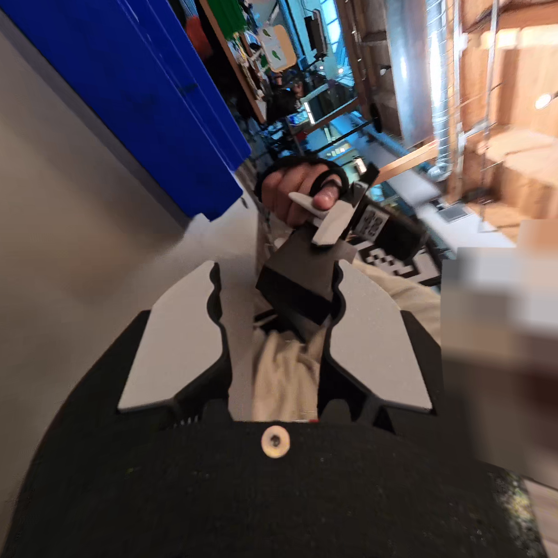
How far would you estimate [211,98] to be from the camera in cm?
42.3

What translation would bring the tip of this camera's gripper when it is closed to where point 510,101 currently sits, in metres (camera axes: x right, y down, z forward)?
(3.019, -2.306, 2.912)

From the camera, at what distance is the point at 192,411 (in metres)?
0.066

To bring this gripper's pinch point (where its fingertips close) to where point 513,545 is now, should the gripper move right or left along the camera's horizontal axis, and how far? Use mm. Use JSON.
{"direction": "right", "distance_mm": 42}

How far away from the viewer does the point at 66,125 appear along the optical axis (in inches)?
9.19

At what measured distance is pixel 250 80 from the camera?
1.315 m

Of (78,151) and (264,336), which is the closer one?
(78,151)

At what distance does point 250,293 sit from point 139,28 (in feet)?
1.474

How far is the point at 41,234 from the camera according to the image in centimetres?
17.7

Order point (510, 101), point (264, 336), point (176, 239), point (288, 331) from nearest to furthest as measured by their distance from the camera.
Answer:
point (176, 239)
point (264, 336)
point (288, 331)
point (510, 101)

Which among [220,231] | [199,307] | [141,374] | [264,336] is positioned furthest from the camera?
[264,336]

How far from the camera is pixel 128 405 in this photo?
0.059m

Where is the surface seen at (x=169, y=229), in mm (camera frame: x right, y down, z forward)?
(-146, -66, 313)

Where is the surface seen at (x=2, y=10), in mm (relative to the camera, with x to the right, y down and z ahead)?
(-257, -249, 217)

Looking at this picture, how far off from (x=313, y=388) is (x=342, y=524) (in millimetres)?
492

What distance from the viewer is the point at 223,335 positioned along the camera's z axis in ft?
0.258

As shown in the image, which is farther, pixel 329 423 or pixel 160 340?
pixel 160 340

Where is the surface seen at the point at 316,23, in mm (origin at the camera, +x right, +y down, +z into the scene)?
(312, -2106, 1927)

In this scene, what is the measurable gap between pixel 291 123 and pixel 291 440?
18.927ft

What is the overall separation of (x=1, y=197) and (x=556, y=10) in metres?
4.110

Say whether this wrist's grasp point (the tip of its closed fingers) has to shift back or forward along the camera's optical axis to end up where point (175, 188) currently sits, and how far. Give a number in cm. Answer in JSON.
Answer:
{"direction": "forward", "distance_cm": 18.8}

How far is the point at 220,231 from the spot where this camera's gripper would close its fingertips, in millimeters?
332

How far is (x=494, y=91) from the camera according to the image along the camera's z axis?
3180 mm

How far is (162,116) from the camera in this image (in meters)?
0.269

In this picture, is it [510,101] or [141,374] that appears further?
[510,101]

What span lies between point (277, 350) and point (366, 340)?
47.3cm

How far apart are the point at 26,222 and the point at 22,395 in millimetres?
120
